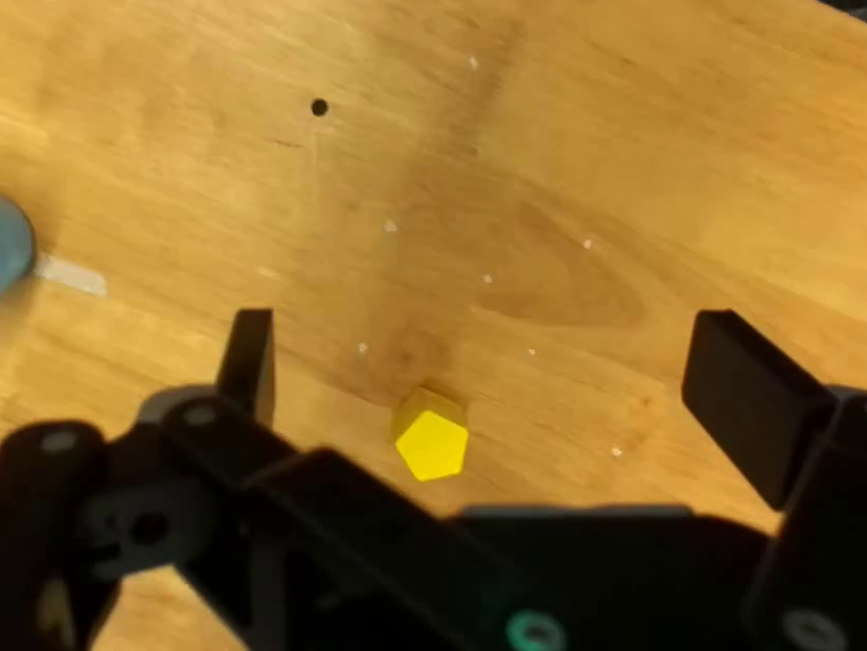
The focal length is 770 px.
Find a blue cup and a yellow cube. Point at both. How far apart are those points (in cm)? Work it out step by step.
Blue cup: at (3, 238), depth ≈ 38.9 cm
Yellow cube: at (432, 445), depth ≈ 41.2 cm
Offset in the image plane ≈ 24.6 cm
Depth offset = 41.2 − 38.9 = 2.3 cm
Distance = √(offset in the image plane² + depth offset²) = √(24.6² + 2.3²) = 24.7 cm
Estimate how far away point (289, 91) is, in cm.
41.8
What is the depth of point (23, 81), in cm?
42.2
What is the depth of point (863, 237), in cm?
42.3
